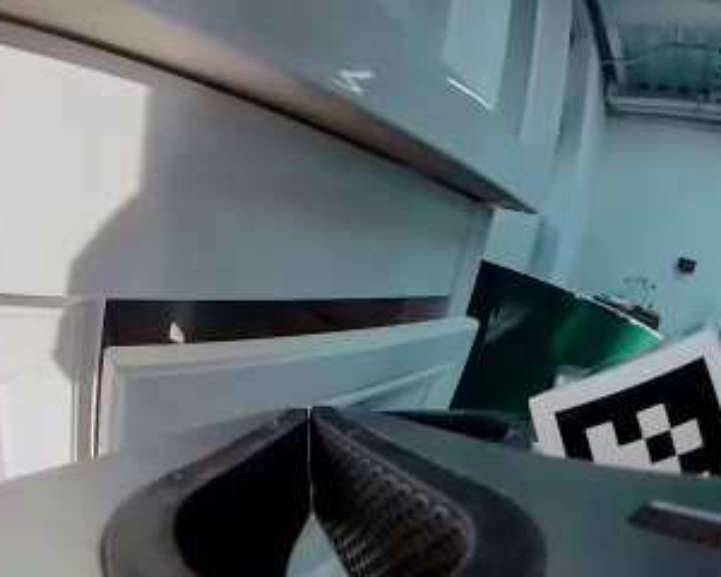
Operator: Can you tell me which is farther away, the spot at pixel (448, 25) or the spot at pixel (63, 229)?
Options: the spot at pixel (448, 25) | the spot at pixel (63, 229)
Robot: the spot at pixel (448, 25)
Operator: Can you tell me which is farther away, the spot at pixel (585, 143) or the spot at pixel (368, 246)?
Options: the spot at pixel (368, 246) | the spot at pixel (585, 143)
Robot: the spot at pixel (585, 143)
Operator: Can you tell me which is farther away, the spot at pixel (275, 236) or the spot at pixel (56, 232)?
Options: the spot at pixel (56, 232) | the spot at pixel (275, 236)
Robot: the spot at pixel (275, 236)
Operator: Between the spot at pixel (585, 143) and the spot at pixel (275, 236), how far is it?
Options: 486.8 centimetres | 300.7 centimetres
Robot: 300.7 centimetres
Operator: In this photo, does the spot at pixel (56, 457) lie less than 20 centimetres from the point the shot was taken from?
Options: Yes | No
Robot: Yes
